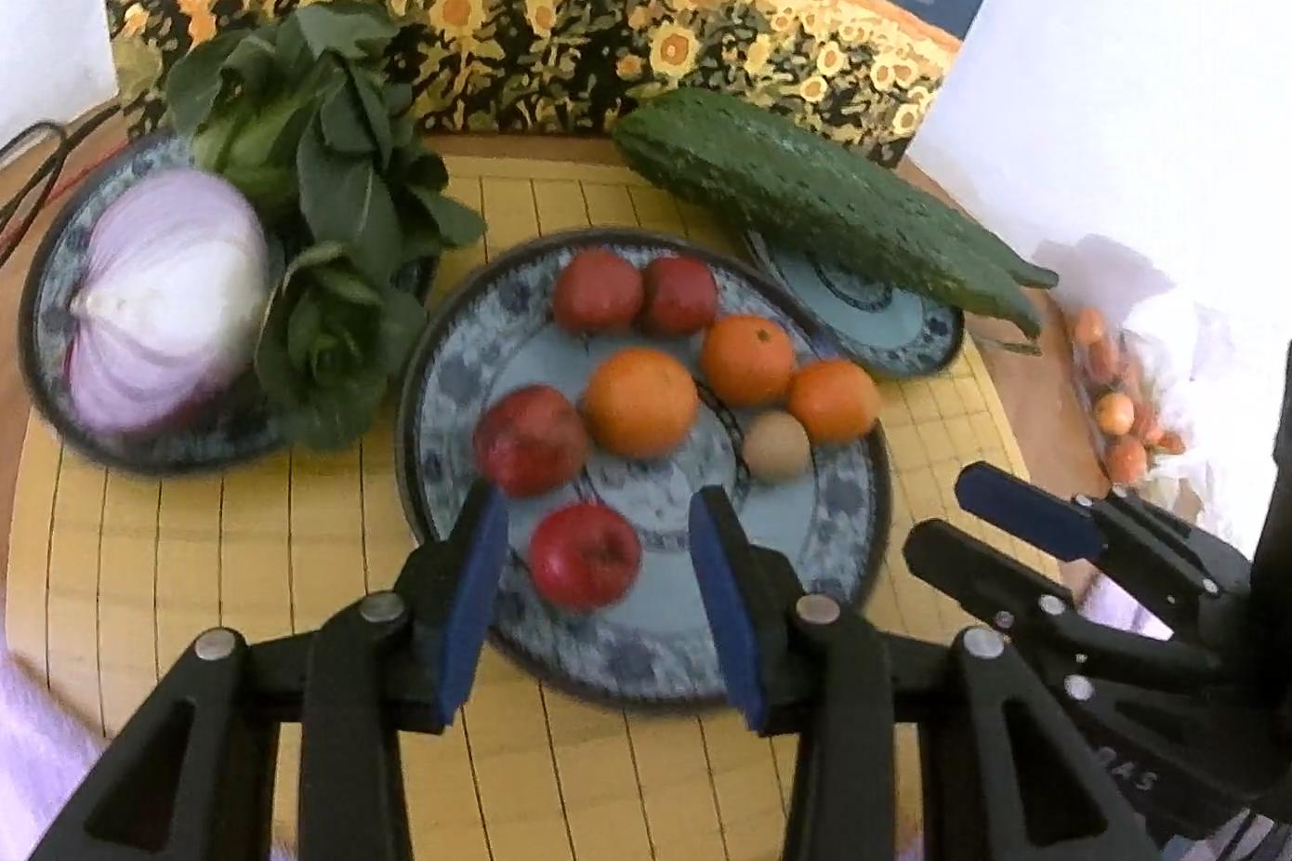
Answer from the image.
Relative to the large blue-patterned plate near x=490, y=341, tell me if the bitter gourd is right or left in the image. Answer: Right.
In the image, should the bitter gourd move up or down to reach the orange near x=640, y=404? Answer: Down.
Does the large blue-patterned plate near x=490, y=341 need to move down or up in the image so that it reaches the bitter gourd? Answer: Up.
